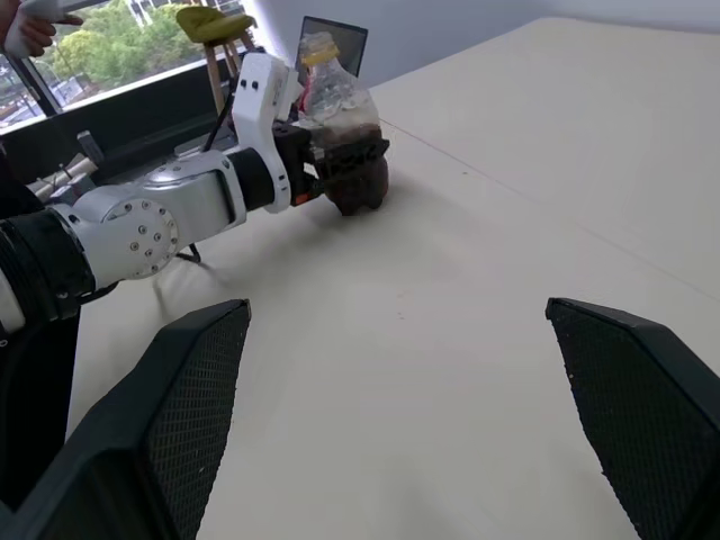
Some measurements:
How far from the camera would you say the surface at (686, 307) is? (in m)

0.255 meters, roughly.

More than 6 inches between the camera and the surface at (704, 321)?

Yes.

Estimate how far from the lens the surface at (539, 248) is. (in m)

I'd estimate 0.325 meters.

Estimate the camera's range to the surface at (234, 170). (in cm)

Estimated at 34.5 centimeters.

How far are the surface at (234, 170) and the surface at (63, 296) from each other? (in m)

Around 0.147 meters.

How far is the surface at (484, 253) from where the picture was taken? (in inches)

13.2 inches or so.

